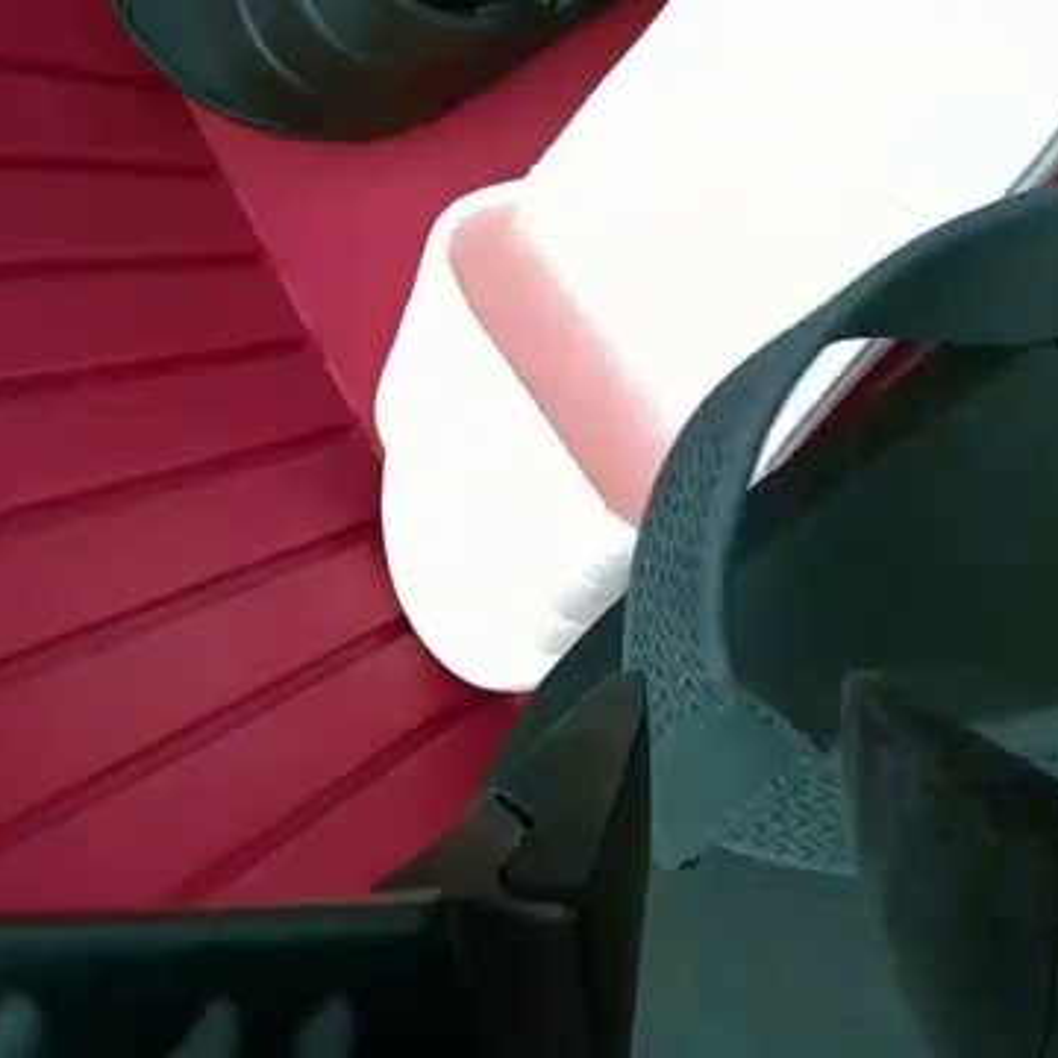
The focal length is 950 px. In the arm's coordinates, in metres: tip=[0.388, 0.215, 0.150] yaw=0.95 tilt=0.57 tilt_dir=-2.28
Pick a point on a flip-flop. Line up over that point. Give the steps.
Flip-flop: pixel (792, 130)
Going straight down, the gripper lands at: (973, 512)
Gap right in the image: about -0.042 m
Gap up in the image: about 0.072 m
Image right, in the arm's axes = (cos(yaw), sin(yaw)) = (cos(0.95), sin(0.95)) = (0.582, 0.813)
Image up, in the arm's axes = (-sin(yaw), cos(yaw)) = (-0.813, 0.582)
Move = gap right * image right + gap up * image up = -0.042 * (0.582, 0.813) + 0.072 * (-0.813, 0.582) = (-0.083, 0.008) m
Target = tip + move = (0.388, 0.215) + (-0.083, 0.008) = (0.305, 0.223) m
Distance to move = sqrt((-0.083)^2 + 0.008^2) = 0.083 m
Lined up already (within 0.02 m)? 0.083 >= 0.02, so no
